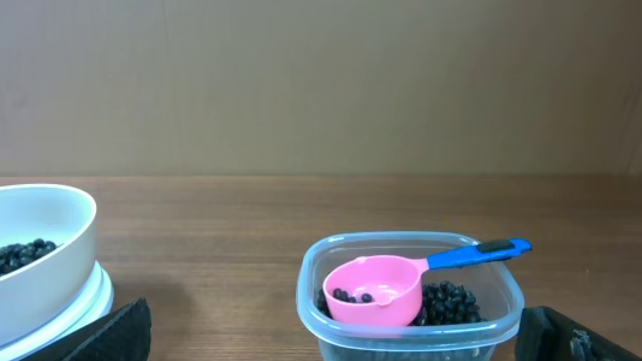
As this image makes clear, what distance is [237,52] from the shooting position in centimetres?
56.7

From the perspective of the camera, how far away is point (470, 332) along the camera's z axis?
0.239 m

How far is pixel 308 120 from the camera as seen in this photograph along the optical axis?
60.9cm

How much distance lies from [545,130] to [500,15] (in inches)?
7.94

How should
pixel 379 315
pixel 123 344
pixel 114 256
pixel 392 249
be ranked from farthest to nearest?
pixel 114 256 > pixel 392 249 > pixel 379 315 > pixel 123 344

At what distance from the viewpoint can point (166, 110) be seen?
60.3cm

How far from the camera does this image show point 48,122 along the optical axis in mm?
610

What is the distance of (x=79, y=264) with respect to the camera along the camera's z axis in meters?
0.298

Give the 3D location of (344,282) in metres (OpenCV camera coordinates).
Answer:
(0.019, 0.080, 0.308)

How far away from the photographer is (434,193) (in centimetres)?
57.6

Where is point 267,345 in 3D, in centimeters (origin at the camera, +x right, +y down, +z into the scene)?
(-4.4, 13.6, 32.3)

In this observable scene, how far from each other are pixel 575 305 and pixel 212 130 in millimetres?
523

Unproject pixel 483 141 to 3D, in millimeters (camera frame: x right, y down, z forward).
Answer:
(266, -64, 622)

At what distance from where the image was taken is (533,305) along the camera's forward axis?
0.359 metres

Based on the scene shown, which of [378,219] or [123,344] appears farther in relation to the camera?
[378,219]

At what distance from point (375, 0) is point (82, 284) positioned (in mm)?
479

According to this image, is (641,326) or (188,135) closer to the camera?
(641,326)

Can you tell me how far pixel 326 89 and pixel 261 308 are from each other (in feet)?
1.136

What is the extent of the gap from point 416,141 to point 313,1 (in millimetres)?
260

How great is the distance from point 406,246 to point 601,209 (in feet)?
1.226

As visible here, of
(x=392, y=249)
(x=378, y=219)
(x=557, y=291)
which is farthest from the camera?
(x=378, y=219)

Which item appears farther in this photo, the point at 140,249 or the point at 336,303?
the point at 140,249

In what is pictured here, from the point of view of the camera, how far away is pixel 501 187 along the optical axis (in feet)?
1.944
